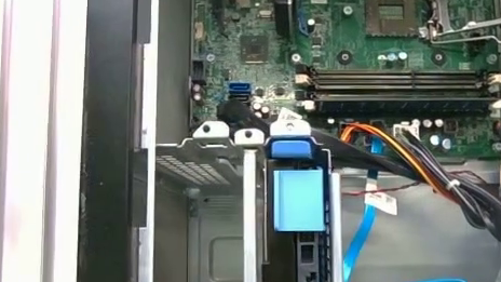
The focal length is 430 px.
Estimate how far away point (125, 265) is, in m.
0.163
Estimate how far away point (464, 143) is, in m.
0.334
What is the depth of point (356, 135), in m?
0.304
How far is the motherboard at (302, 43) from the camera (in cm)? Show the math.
True size: about 24.0 cm
Opposite edges: (193, 43), (497, 43)
Apparent size = 497 - 193 = 304 px
Depth = focal length * true size / apparent size = 430 * 24.0 / 304 = 33.9 cm
